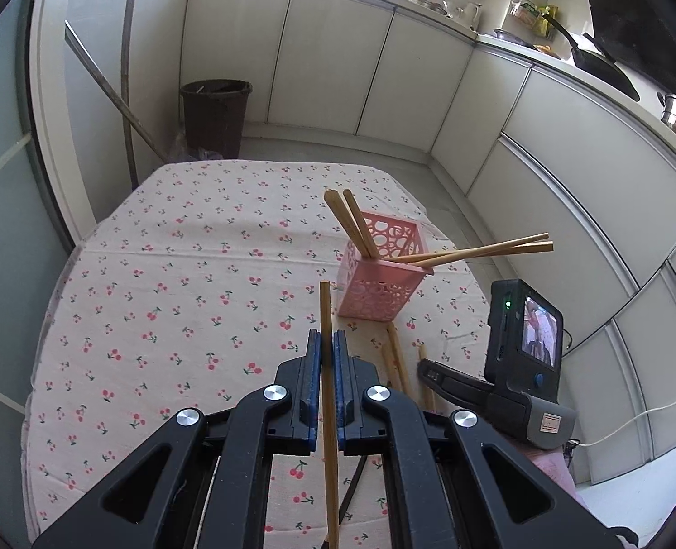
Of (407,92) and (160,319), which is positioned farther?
(407,92)

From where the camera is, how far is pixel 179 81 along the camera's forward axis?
2.612ft

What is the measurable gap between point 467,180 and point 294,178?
861 mm

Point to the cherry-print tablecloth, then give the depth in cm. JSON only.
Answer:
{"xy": [170, 292], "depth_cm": 27.9}

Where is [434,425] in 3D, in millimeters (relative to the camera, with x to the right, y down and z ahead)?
(29, 46, 72)

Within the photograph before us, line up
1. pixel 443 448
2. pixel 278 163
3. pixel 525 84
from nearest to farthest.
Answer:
pixel 443 448, pixel 278 163, pixel 525 84

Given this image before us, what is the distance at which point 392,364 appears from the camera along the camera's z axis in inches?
11.40

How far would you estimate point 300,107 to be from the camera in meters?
1.02

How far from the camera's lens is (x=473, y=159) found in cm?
97.7

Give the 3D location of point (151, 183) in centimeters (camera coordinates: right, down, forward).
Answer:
(-32.8, -15.9, 39.4)

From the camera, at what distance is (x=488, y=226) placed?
932mm

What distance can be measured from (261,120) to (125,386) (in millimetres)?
1150

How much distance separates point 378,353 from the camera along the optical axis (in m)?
0.30

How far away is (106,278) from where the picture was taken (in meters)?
0.26

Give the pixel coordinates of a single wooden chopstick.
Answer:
[328,383]

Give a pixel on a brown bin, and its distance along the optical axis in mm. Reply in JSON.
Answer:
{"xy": [214, 116], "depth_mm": 736}

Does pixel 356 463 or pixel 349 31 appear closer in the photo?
pixel 356 463

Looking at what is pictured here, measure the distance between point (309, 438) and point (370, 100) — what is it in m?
1.26

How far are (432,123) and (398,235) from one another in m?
1.15

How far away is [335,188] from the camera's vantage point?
1.582ft

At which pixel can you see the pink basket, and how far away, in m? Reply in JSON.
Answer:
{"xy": [381, 283], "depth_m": 0.270}
